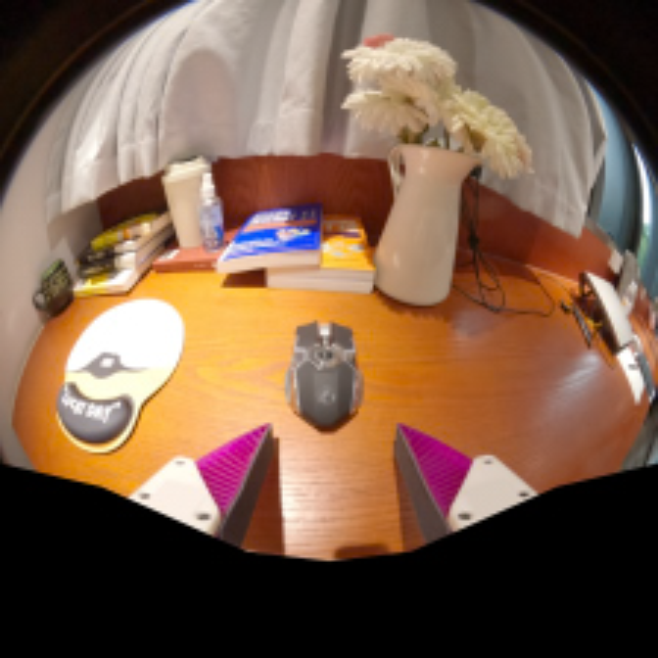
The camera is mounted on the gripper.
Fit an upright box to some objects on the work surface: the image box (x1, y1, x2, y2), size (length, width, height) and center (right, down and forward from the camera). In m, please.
black computer mouse: [285, 323, 364, 429], [0.107, 0.069, 0.037], [-0.005, 0.041, 0.237] m

